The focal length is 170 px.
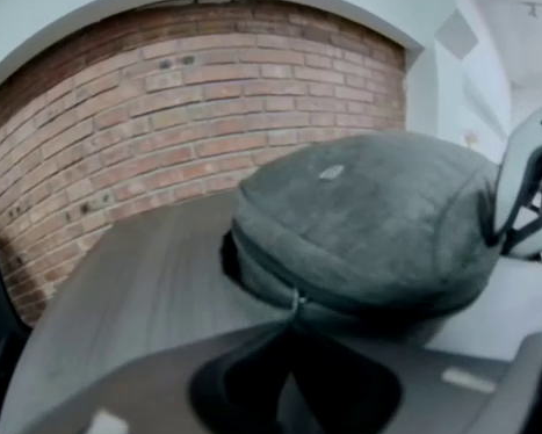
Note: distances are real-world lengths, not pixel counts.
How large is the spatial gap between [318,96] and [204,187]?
0.54 meters

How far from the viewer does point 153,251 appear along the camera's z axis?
0.28 meters

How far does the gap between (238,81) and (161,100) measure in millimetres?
241

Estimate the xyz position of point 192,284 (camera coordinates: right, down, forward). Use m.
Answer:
(-0.096, 0.080, 0.192)

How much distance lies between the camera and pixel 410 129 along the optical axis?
748mm

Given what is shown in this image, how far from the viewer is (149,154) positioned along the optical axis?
18.81 inches

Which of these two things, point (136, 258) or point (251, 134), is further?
point (251, 134)

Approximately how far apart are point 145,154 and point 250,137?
33.7 centimetres

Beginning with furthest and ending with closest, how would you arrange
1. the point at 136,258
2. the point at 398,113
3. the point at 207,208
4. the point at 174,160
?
the point at 398,113
the point at 174,160
the point at 207,208
the point at 136,258

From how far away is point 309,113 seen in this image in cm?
60.2

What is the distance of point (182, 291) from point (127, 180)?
0.50 m

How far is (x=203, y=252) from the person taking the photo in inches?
10.06

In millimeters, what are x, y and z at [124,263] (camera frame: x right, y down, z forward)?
(-262, 76, 256)

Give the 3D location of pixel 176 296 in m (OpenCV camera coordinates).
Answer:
(-0.110, 0.089, 0.177)

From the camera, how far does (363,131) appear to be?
70.3 centimetres

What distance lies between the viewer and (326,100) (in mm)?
604

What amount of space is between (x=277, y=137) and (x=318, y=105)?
8.43 inches

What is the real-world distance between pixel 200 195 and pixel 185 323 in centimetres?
49.1

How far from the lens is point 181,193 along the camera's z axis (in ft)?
1.80

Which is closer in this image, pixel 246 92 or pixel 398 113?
pixel 246 92

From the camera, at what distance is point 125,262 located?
0.847ft

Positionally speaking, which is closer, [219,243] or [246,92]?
[219,243]

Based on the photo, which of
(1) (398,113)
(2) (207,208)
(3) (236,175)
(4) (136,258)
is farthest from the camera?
(1) (398,113)
